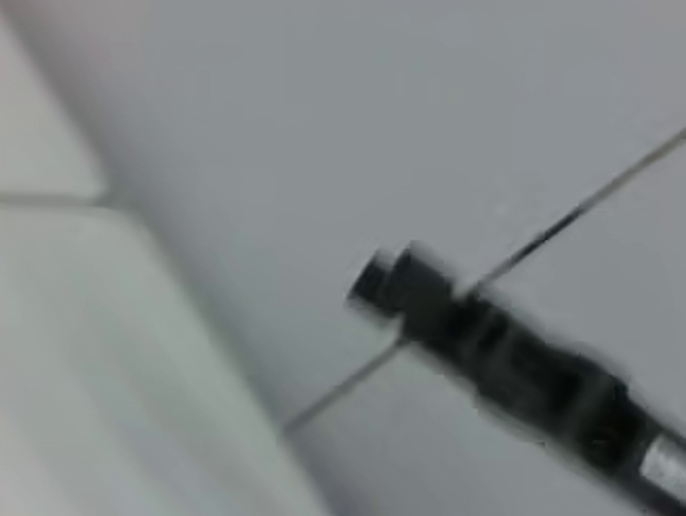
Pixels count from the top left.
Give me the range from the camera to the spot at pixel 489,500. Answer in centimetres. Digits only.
70.9

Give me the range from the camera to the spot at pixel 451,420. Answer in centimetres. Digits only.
71.4

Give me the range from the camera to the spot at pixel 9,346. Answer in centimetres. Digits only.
53.5

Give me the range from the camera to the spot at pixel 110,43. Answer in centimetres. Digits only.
76.0

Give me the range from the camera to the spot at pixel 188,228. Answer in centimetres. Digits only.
75.4

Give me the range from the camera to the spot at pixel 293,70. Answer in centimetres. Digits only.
73.1

